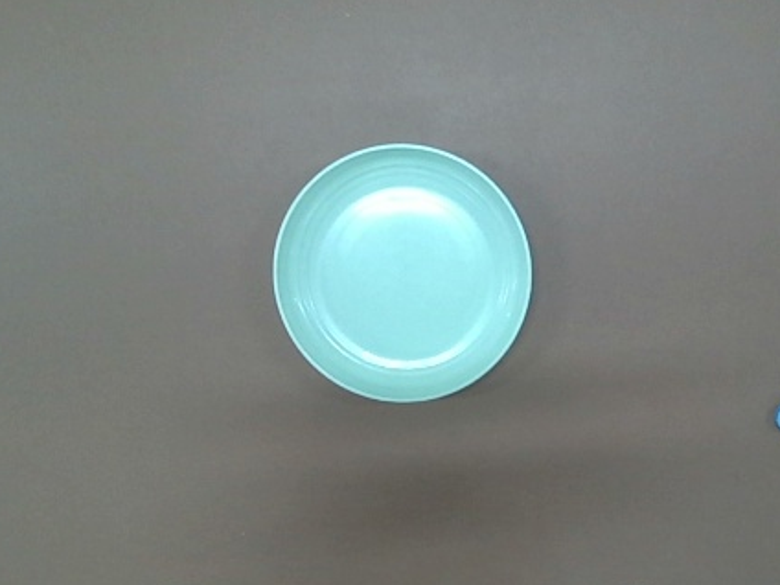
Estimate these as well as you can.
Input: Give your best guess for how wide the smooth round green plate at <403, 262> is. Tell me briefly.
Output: About 19.6 cm across.
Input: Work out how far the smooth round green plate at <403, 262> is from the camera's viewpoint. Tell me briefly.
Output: Its depth is about 56.5 cm.
